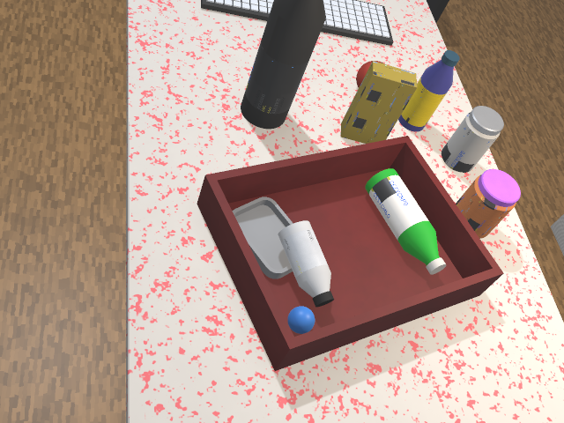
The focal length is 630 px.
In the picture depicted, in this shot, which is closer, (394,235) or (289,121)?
(394,235)

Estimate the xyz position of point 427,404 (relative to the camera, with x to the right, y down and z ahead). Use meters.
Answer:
(0.213, 0.281, 0.925)

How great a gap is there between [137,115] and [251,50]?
1.016 feet

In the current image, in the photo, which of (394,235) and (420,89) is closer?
(394,235)

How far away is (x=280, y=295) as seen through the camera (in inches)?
37.79

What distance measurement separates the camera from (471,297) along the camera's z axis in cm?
105.4

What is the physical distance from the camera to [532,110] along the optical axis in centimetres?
257.5

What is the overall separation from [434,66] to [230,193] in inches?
18.51

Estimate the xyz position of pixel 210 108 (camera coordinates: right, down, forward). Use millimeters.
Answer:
(-131, -188, 1156)

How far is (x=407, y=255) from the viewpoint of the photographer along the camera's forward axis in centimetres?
107.7

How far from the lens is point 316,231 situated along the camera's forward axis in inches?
41.45

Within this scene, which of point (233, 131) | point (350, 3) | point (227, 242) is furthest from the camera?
point (350, 3)

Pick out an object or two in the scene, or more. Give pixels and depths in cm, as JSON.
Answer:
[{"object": "jar", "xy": [472, 138], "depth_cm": 116.9}, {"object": "tray", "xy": [264, 234], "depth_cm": 101.5}, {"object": "box", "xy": [378, 103], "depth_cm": 113.4}, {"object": "bottle", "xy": [307, 261], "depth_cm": 93.9}]

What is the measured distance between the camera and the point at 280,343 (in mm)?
852

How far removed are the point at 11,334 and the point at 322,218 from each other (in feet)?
2.768

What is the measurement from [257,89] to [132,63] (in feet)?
0.824

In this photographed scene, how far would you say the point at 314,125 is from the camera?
47.49 inches

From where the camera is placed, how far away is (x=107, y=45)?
6.937 ft
